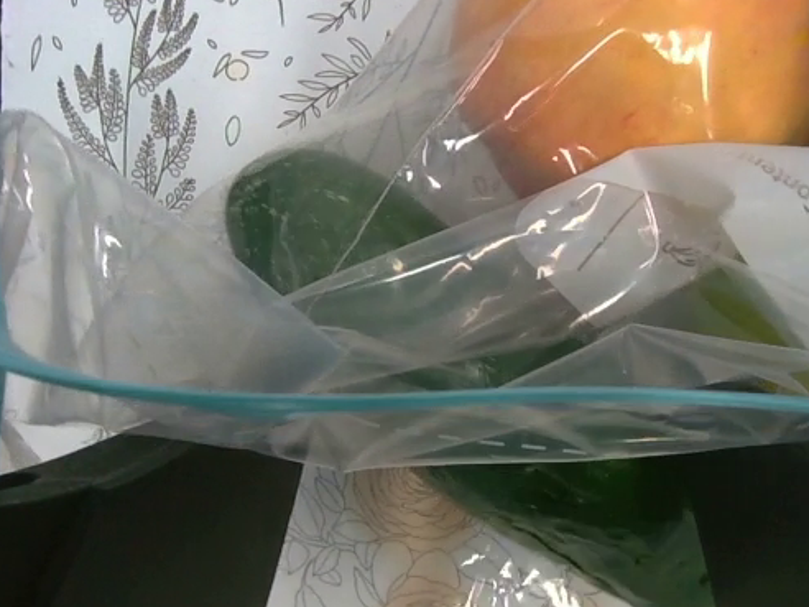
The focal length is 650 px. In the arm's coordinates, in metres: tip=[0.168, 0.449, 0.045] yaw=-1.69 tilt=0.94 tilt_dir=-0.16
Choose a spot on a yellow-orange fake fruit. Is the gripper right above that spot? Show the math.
Yellow-orange fake fruit: pixel (635, 12)
Going straight down, the gripper lands at: (489, 358)
Error right in the picture ≈ 0.023 m
Error up in the picture ≈ 0.063 m
Picture right, in the arm's axes = (cos(yaw), sin(yaw)) = (cos(-1.69), sin(-1.69)) = (-0.119, -0.993)
Picture up, in the arm's axes = (-sin(yaw), cos(yaw)) = (0.993, -0.119)
Move = error right × picture right + error up × picture up = 0.023 × (-0.119, -0.993) + 0.063 × (0.993, -0.119) = (0.060, -0.030) m
Goal = tip + move = (0.168, 0.449) + (0.060, -0.030) = (0.228, 0.419) m
Distance to move = √(0.060² + (-0.030)²) = 0.067 m
Lined up (within 0.02 m)? 0.067 ≥ 0.02, so no
